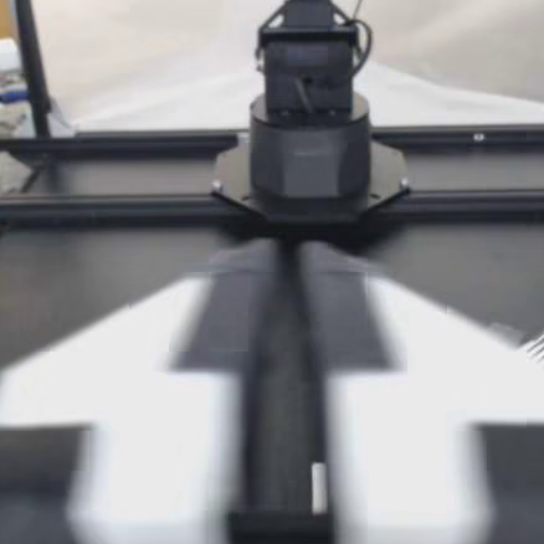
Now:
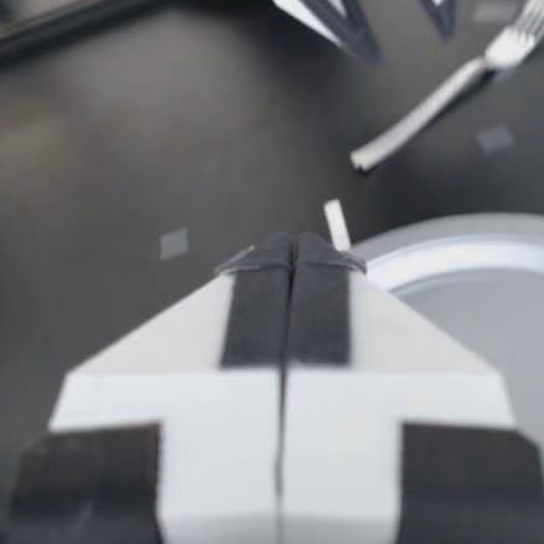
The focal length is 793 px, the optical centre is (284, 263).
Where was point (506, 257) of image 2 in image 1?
out of view
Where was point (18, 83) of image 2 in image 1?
[50, 248]
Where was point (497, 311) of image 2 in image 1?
out of view
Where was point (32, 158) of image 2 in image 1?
[43, 322]
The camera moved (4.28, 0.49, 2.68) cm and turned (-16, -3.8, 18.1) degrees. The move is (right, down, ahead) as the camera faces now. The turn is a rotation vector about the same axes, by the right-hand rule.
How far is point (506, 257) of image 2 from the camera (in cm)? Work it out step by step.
In image 1: out of view, so can't triangulate
Depth ≈ 42.8 cm
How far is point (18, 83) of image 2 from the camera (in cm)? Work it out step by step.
In image 1: (50, 248)
Lens distortion: small
Corrected for the turn = (50, 248) rotated by (16, 3.8, -18.1) degrees = (71, 94)
Shift in x = 71 - 18 = 53 px
Pixels from centre = 71 - 284 = -213 px
Depth = (focal length · move right - pixels from centre · move ahead) / shift = (793 · 4.28 - (-213) · 2.68) / 53 = (3394.04 - (-570.84)) / 53 = 3964.88 / 53 = 74.8 cm
